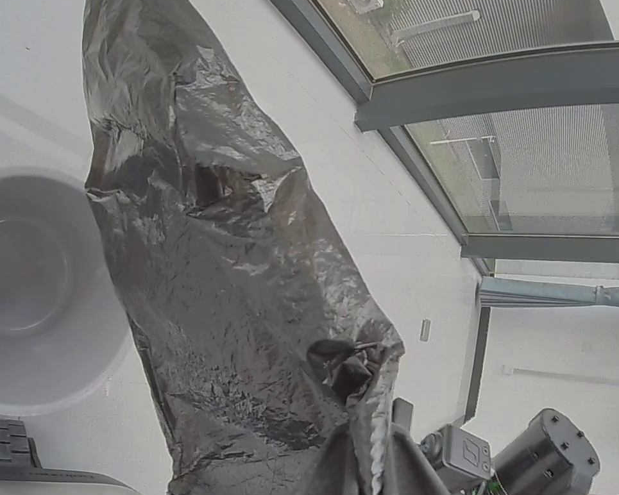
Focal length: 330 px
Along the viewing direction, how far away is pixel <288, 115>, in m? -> about 0.793 metres
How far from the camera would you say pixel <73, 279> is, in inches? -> about 16.4 inches
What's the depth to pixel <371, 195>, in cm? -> about 111.2 centimetres
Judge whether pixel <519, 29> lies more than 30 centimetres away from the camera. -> yes
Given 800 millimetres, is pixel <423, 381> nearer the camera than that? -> no
